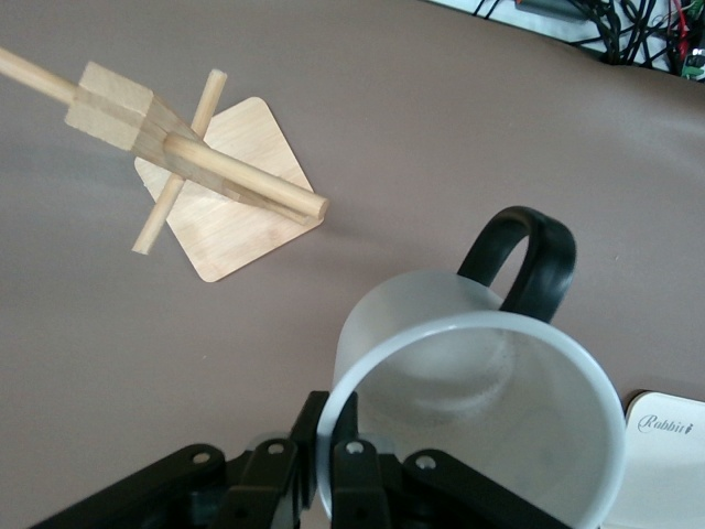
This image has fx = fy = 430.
how far away is the wooden rack near (232, 211) from the camera in this shot
(Unit: millimeters) Digits only. 485
Tell me the distance between the camera and pixel (679, 223). (Unit: millimeters) Digits only. 578
What distance is pixel (328, 431) from the camera at in millimeters? Digits only. 131
